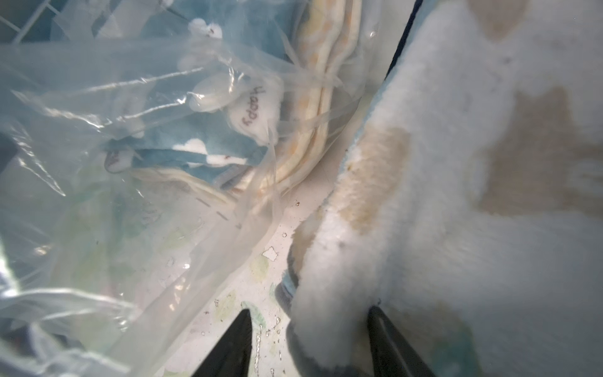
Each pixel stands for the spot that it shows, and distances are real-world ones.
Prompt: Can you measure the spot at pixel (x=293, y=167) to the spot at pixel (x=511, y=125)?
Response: 6.8 inches

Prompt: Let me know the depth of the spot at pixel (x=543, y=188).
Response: Depth: 3.2 inches.

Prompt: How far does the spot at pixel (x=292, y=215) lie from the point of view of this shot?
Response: Roughly 9.6 inches from the viewpoint.

